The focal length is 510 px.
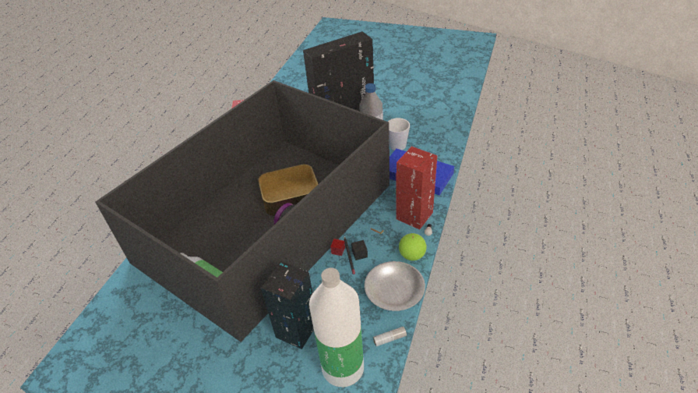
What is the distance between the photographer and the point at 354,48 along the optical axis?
1.455 meters

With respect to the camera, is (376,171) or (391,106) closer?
(376,171)

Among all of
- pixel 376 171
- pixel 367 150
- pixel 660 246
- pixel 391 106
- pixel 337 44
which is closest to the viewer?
pixel 367 150

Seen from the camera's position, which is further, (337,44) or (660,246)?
(660,246)

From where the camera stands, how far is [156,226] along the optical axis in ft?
4.342

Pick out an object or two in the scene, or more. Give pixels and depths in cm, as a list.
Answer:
- bin [286, 186]: 147.0 cm
- bowl [394, 285]: 120.0 cm
- battery [389, 336]: 108.8 cm
- box [415, 186]: 123.5 cm

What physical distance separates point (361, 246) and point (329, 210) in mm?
122

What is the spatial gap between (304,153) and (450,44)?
2.775 ft

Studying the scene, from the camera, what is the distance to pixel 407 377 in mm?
1799

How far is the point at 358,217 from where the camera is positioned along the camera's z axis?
4.498ft

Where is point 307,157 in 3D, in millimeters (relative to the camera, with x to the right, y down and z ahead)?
(-128, -121, 1566)

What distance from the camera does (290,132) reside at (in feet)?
5.187

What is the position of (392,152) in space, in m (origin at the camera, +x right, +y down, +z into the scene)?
(0.132, -0.135, 1.563)

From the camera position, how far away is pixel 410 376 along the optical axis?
180.1 centimetres

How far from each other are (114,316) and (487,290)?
1.392 m

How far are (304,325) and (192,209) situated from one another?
529 millimetres

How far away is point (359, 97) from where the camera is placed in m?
1.574

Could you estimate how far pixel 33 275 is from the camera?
2236mm
